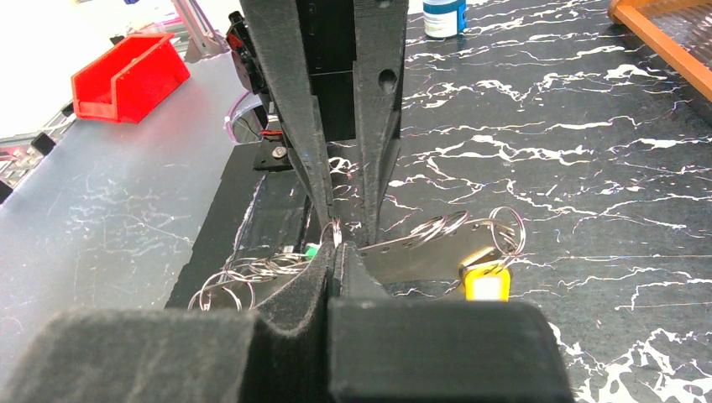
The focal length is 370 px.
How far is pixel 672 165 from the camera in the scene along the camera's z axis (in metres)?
0.33

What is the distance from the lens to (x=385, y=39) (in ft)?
0.49

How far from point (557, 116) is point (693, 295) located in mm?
217

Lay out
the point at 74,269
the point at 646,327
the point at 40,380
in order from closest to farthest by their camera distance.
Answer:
the point at 40,380 < the point at 646,327 < the point at 74,269

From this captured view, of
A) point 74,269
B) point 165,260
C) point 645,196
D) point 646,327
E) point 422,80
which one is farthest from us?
point 422,80

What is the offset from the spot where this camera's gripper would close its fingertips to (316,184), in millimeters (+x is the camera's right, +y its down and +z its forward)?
(-11, -27, 17)

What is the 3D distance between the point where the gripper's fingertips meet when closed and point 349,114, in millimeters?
87

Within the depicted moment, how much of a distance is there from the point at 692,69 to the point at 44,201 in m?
0.82

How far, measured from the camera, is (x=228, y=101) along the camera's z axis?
58.8 cm

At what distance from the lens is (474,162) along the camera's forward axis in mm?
384

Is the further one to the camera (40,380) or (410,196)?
(410,196)

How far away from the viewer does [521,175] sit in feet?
1.18

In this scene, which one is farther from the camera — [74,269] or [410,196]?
[74,269]

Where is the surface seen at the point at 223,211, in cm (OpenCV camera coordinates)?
(-15.3, 0.8, 41.8)

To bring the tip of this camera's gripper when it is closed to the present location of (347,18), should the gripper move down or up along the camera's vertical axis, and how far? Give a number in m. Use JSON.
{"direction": "up", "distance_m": 0.099}

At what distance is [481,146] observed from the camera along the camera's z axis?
395mm

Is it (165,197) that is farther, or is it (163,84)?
(163,84)

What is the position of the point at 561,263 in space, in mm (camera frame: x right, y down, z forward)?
(165, 47, 292)

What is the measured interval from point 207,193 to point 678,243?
18.44 inches

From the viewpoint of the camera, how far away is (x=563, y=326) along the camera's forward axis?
262mm

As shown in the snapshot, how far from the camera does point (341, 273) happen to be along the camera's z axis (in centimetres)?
10.5

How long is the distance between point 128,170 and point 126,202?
0.241 feet

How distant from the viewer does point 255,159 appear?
46.4cm

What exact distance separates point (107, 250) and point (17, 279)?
11.6 cm

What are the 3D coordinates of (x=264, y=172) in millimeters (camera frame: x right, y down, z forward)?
(-114, -40, 450)

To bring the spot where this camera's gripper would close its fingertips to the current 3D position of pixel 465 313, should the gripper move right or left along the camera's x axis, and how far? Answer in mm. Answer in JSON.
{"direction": "right", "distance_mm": 18}

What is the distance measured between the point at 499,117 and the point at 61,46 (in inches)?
35.80
